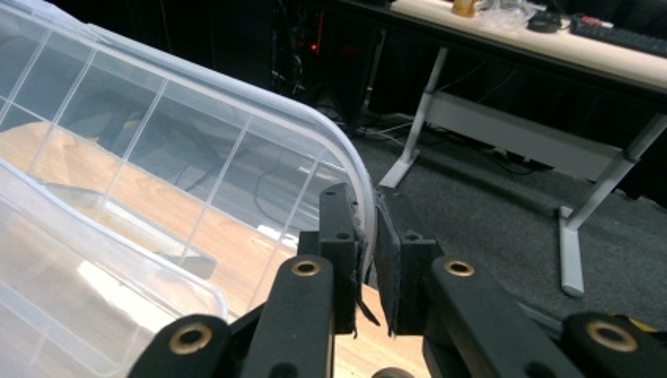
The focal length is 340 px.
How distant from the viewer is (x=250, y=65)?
4.684 ft

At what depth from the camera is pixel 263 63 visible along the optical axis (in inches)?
55.65

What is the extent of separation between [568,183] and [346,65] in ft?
4.213

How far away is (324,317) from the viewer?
0.058 m

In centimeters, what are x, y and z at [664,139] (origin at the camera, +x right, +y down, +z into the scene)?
(145.9, -21.8, 149.7)

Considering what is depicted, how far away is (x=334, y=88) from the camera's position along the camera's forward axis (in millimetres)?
1824

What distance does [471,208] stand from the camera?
149.1 centimetres

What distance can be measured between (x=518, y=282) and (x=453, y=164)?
2.251 feet

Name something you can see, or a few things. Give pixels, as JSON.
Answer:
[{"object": "clear lid", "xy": [236, 148]}]

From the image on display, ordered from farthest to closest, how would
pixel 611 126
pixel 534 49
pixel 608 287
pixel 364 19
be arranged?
pixel 611 126 → pixel 608 287 → pixel 364 19 → pixel 534 49

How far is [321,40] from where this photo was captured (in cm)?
177.6

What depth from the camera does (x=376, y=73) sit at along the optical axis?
179.1cm

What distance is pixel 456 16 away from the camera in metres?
0.896

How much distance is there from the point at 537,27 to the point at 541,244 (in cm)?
86.3

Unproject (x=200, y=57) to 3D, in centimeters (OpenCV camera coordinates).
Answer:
(-53.8, -53.5, 138.7)

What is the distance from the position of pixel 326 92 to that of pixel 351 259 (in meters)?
1.975

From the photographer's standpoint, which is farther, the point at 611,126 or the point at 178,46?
the point at 611,126

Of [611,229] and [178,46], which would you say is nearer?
[178,46]
